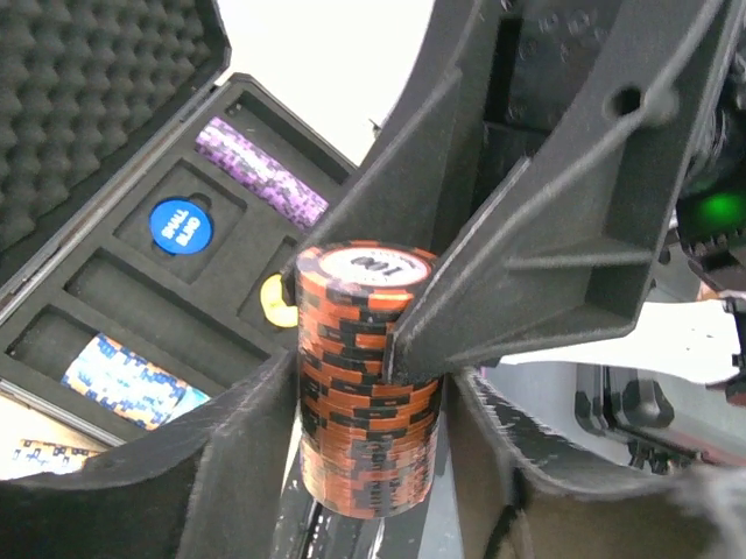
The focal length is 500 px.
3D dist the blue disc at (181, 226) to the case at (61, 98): 12.0 centimeters
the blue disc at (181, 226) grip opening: 4.9 centimeters
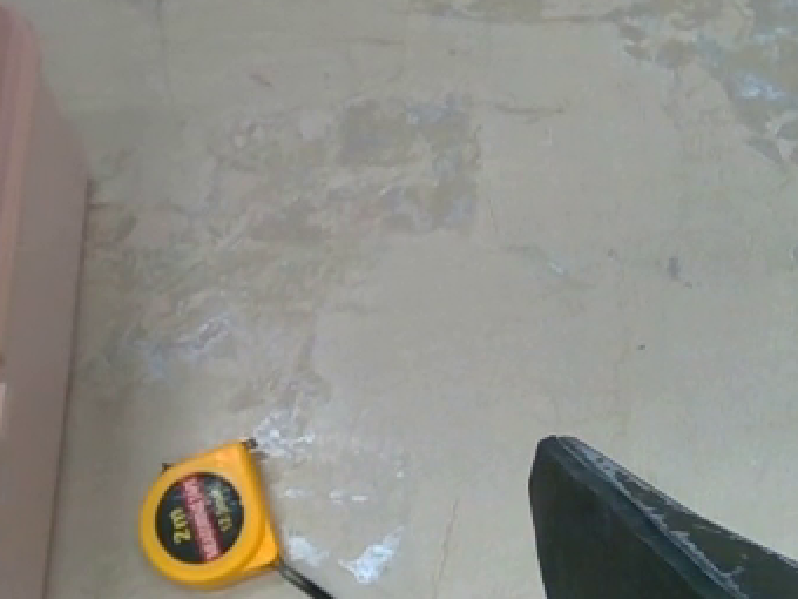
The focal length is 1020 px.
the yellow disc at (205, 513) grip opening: 5.6 centimeters
